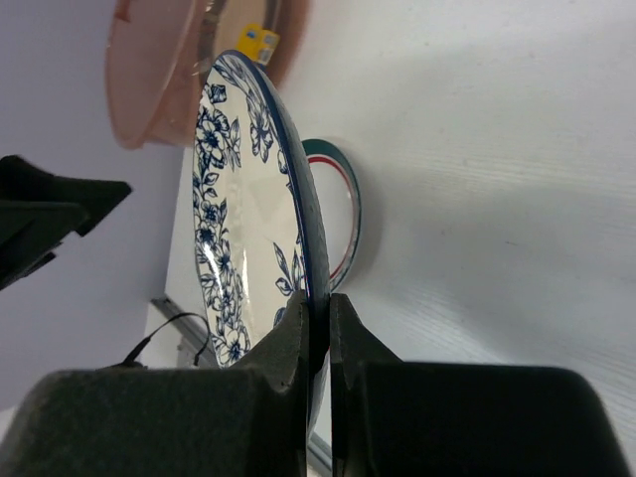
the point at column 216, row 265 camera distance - 280 mm.
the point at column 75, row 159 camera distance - 725 mm.
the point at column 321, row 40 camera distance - 492 mm.
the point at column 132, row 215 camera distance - 812 mm.
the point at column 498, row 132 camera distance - 316 mm.
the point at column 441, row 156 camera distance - 354 mm.
